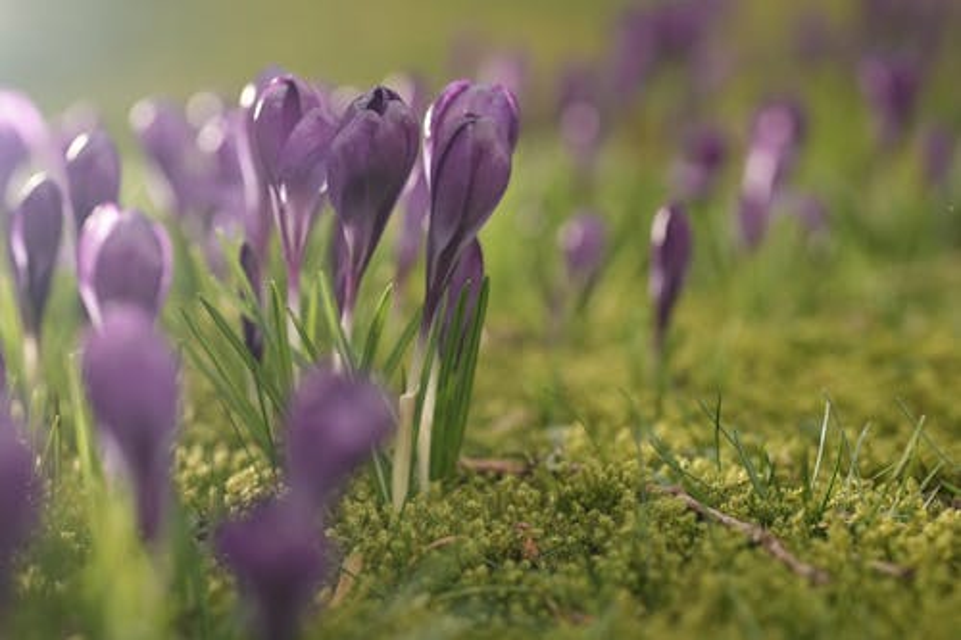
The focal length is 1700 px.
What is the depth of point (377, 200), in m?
0.388
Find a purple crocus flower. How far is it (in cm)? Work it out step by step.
Location: (464, 172)
Endpoints: (427, 325), (483, 85)
Apparent size = √((483 − 427)² + (325 − 85)²) = 246 px
Real size ≈ 5.5 cm
Depth = focal length × real size ÷ apparent size = 1700 × 5.5 ÷ 246 = 38.0 cm
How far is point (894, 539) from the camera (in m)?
0.383
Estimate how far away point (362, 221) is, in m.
0.393
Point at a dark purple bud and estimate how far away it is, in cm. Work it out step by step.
Location: (135, 404)
Endpoints: (118, 306), (156, 535)
Apparent size = √((156 − 118)² + (535 − 306)²) = 232 px
Real size ≈ 4.0 cm
Depth = focal length × real size ÷ apparent size = 1700 × 4.0 ÷ 232 = 29.3 cm
